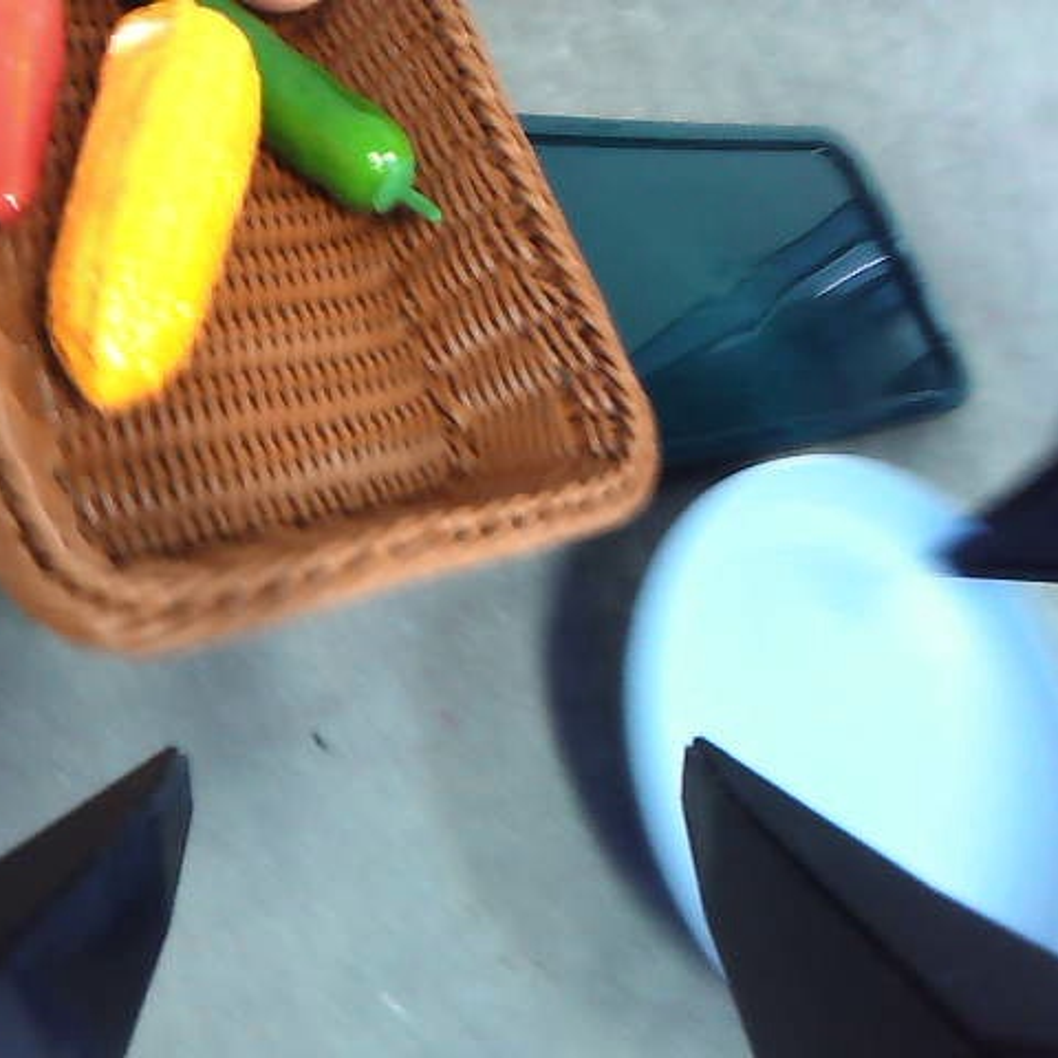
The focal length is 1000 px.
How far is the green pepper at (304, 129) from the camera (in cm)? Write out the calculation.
Real size ~ 3.2 cm
Endpoints: (282, 159), (340, 82)
Size in pixels = sqrt((340 - 282)**2 + (159 - 82)**2) = 96 px
Depth = focal length * real size / size in pixels = 1000 * 3.2 / 96 = 33.3 cm
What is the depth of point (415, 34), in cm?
35.7
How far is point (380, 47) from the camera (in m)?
0.367
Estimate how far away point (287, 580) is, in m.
0.243
